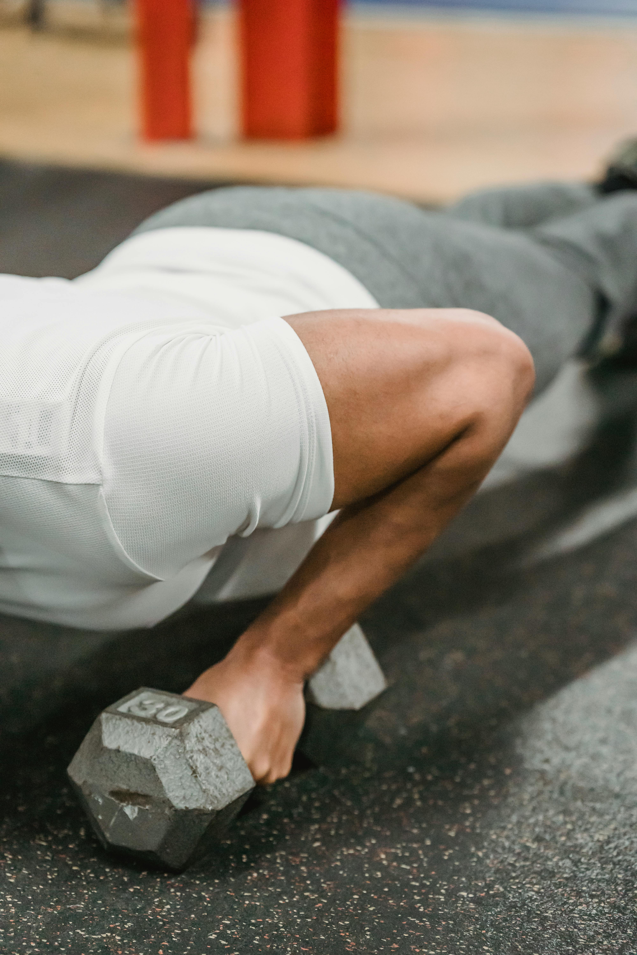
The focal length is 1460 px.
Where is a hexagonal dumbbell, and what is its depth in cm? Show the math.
Location: (188, 762)
Endpoints: (88, 814), (374, 659)
Span in pixels = √((374 - 88)² + (814 - 659)²) = 325 px
Actual span ≈ 27.0 cm
Depth = focal length · actual span / span in pixels = 1460 · 27.0 / 325 = 121.3 cm
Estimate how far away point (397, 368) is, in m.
1.18
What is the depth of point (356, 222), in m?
1.57
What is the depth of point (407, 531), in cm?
127.8
